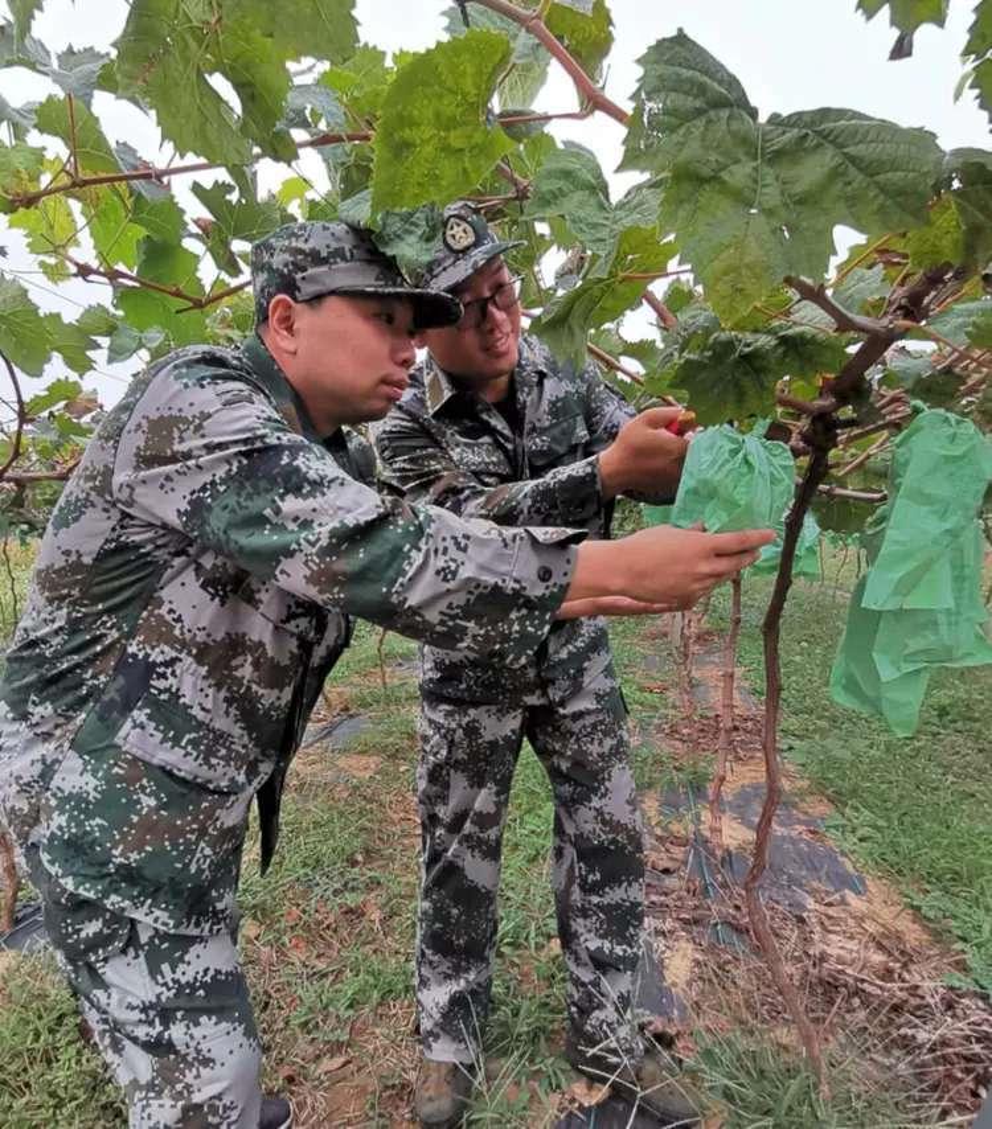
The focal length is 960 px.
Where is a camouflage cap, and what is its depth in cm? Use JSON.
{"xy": [336, 271], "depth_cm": 131.6}
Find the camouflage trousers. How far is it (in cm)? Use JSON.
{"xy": [578, 861], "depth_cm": 178.3}
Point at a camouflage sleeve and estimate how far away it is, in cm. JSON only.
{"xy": [331, 524], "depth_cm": 111.7}
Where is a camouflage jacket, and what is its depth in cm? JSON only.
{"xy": [509, 492], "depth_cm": 164.2}
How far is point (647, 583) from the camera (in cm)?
116.8
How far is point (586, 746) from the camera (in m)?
1.74
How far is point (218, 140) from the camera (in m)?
0.97
